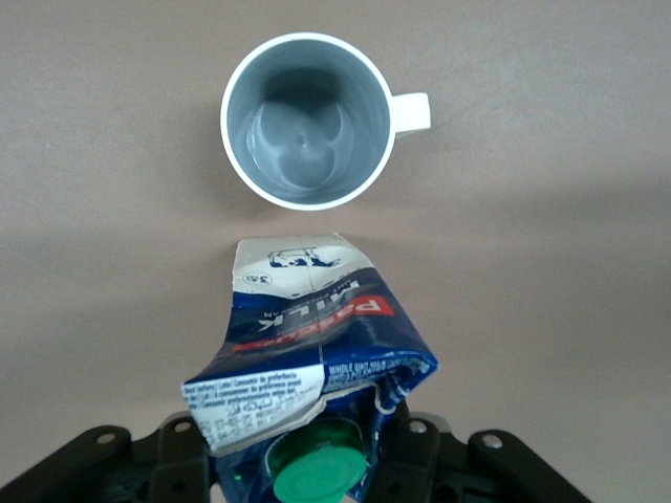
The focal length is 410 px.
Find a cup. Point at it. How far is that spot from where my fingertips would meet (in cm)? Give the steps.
Where the fingertips would meet: at (313, 409), depth ≈ 16.4 cm
Cup: at (308, 121), depth ≈ 26.9 cm
Forward = object depth - fingertip depth = 26.9 - 16.4 = 10.5 cm
Right of the fingertips ≈ -1.0 cm
Down from the fingertips ≈ -15.2 cm
Straight-line distance = √(forward² + right² + down²) = √(10.5² + (-1.0)² + (-15.2)²) = 18.5 cm
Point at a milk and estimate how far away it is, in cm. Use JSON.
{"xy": [315, 325], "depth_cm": 12.8}
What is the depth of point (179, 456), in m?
0.099
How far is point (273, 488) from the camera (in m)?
0.112
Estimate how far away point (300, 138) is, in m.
0.272
